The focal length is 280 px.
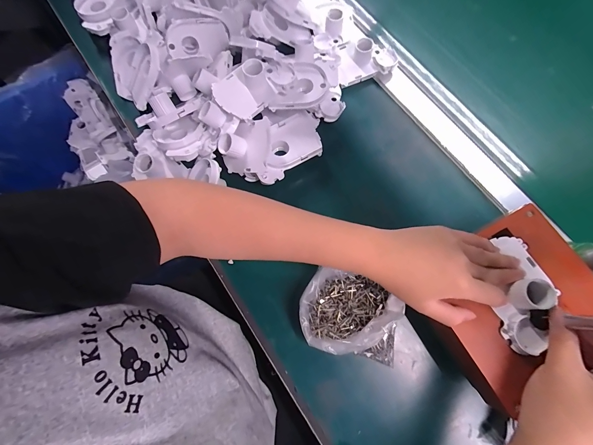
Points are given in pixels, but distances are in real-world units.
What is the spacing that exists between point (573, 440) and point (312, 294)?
0.749 ft

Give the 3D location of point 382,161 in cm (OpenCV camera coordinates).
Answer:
(12.2, -8.7, 40.3)

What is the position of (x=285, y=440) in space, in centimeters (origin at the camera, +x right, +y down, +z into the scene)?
(-1.9, 37.4, 48.7)

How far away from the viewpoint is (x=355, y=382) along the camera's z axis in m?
0.335

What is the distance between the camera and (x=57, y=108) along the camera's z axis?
0.660 m

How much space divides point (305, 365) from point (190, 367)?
139 millimetres

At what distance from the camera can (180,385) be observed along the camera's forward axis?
0.811 ft

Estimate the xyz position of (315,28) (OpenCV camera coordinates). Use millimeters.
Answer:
(29, -299, 439)

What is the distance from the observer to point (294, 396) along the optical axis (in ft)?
1.081

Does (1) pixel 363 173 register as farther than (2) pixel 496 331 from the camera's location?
Yes

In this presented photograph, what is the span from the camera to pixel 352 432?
1.036 ft

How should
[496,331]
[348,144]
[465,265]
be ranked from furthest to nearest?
[348,144] → [496,331] → [465,265]

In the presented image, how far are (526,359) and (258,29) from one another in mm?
497

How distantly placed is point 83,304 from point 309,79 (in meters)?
0.348

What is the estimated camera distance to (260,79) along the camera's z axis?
0.351 m

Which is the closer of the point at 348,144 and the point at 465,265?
the point at 465,265

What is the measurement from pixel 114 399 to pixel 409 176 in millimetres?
400

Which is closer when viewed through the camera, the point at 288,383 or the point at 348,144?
the point at 288,383

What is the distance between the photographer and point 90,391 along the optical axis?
0.192 meters

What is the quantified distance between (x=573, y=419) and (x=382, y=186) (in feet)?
0.931

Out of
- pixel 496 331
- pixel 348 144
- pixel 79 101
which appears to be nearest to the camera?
pixel 496 331

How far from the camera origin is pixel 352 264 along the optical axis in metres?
0.264

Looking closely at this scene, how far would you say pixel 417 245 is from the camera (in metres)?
0.251
